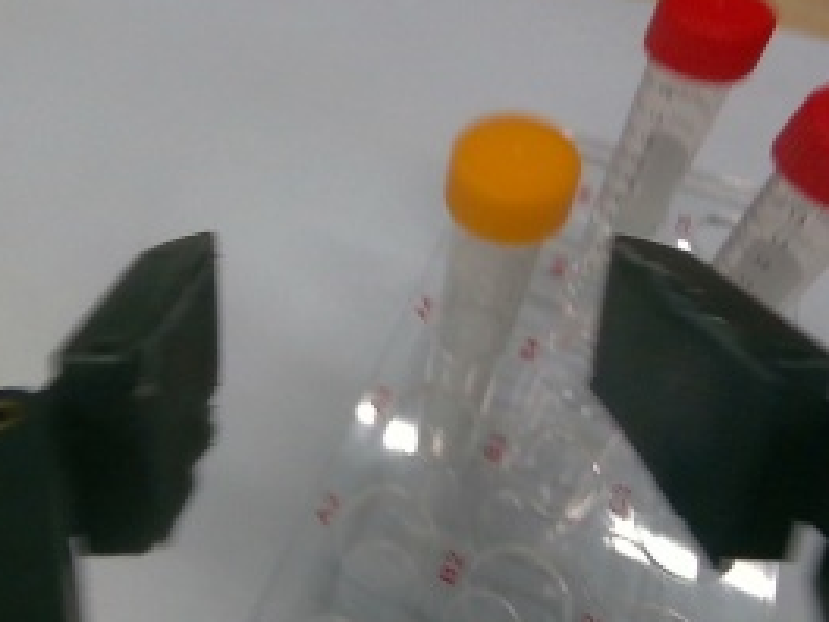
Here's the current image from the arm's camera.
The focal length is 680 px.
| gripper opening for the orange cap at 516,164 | 20 mm |
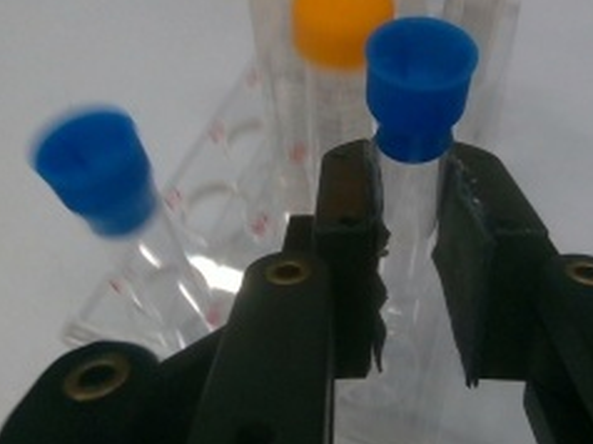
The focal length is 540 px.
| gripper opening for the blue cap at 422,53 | 13 mm |
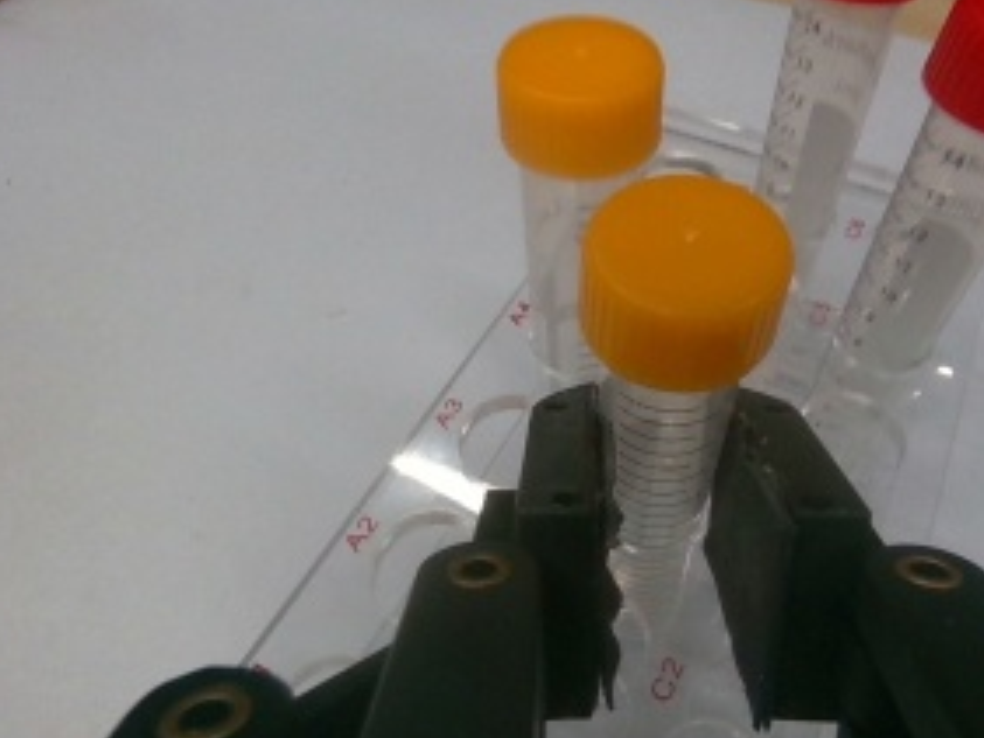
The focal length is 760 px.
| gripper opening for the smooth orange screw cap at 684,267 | 16 mm |
